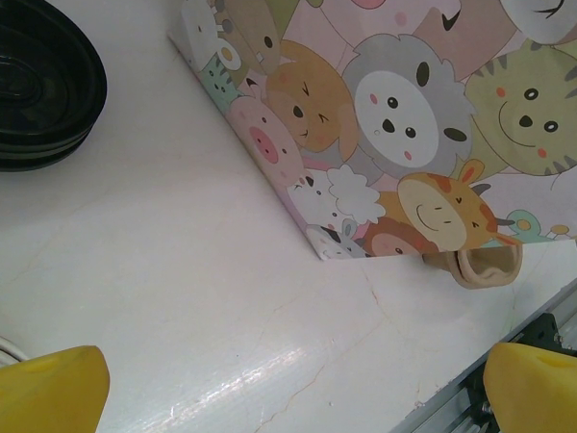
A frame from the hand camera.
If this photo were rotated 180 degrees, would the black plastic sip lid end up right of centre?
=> yes
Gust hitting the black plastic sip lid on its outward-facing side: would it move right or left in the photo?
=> right
